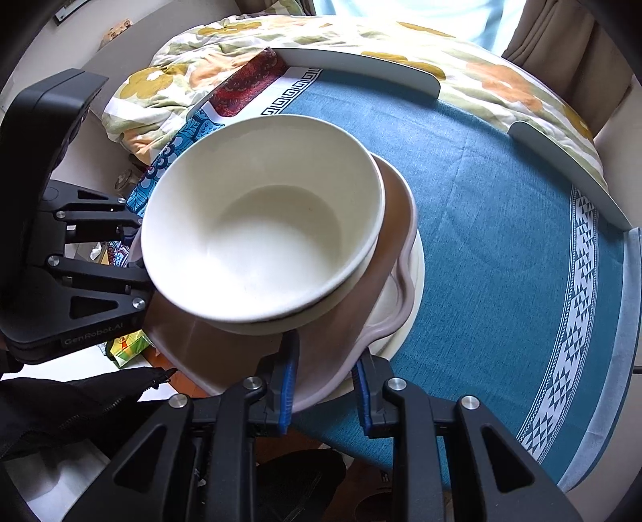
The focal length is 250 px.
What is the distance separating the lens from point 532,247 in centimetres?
18.7

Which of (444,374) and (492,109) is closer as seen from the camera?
(444,374)

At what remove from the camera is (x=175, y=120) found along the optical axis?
2.001ft

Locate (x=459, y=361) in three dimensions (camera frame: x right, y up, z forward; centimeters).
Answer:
(11.0, -7.2, 16.9)

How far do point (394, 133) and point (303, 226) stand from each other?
19.4 cm

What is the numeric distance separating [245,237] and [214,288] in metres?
0.04

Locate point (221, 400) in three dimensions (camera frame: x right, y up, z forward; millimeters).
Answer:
(-35, -43, 71)

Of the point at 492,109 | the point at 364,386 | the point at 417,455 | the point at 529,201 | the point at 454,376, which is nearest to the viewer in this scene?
the point at 417,455

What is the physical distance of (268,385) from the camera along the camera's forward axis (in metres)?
0.08

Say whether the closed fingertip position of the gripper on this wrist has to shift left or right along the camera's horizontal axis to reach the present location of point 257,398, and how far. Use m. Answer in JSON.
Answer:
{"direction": "left", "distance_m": 0.024}

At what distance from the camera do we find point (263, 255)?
0.427ft

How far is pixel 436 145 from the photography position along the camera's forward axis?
23.2cm

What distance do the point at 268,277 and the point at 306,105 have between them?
263mm

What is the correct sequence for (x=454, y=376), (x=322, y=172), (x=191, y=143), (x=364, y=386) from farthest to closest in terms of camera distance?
(x=191, y=143) → (x=454, y=376) → (x=322, y=172) → (x=364, y=386)

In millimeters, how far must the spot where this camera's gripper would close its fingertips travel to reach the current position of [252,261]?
58

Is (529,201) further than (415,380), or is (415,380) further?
(529,201)

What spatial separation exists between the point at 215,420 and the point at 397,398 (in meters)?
0.06

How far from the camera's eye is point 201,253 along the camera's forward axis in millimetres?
129

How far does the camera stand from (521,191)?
8.11 inches

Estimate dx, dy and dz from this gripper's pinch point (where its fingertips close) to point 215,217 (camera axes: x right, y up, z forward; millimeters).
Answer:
(-68, 71, 11)

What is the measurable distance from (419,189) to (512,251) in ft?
0.38

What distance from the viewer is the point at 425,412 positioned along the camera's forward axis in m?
0.06

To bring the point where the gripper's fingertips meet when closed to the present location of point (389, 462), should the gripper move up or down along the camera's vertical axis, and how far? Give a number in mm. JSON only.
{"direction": "down", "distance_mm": 117}

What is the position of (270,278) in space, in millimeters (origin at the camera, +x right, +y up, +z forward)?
(-27, -3, 124)

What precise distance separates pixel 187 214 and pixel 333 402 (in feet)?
0.55

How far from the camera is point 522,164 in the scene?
0.701 ft

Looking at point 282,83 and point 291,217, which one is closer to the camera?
point 291,217
